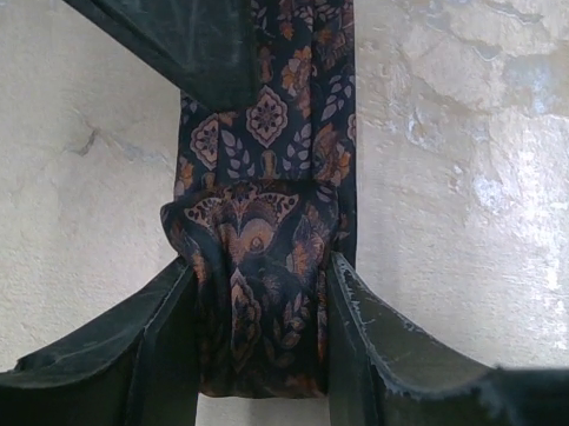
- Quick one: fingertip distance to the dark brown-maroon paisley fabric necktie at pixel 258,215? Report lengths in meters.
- 0.017 meters
